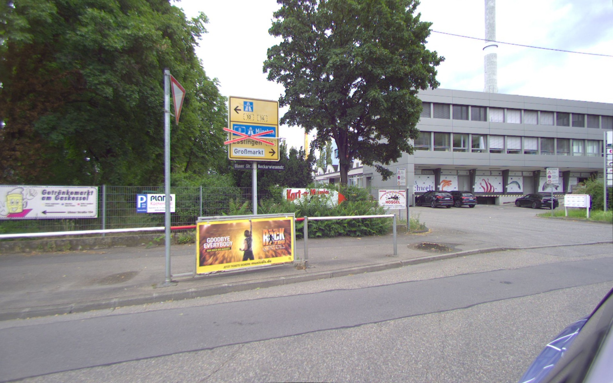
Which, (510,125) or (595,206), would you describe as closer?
(595,206)

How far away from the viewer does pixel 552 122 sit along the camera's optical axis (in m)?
38.6

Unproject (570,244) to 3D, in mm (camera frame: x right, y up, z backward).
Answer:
(8584, -1746, -10163)

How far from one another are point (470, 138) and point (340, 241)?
32552 millimetres

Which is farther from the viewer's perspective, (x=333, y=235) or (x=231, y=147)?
(x=333, y=235)

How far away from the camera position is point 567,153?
38971mm

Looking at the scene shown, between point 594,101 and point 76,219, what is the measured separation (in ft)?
177

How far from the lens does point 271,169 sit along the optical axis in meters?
9.85

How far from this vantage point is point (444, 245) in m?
9.02

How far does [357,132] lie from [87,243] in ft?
33.0

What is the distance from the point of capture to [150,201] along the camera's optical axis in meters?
8.93

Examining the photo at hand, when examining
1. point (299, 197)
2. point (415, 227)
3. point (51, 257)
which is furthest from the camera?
point (415, 227)

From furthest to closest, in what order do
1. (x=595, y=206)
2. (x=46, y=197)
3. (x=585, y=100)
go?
(x=585, y=100) > (x=595, y=206) > (x=46, y=197)

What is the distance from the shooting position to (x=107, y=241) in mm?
8352

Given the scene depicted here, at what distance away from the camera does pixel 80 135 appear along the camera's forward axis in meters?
9.83

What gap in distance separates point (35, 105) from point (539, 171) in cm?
4954

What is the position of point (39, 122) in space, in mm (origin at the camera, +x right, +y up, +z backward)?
(-7288, 1739, -8792)

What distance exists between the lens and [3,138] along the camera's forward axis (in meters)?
9.09

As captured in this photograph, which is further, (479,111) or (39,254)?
(479,111)

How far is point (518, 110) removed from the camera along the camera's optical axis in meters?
37.2

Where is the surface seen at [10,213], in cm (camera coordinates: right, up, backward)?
(-722, -61, -784)

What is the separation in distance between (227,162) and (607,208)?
2433cm

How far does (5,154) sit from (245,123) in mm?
7127
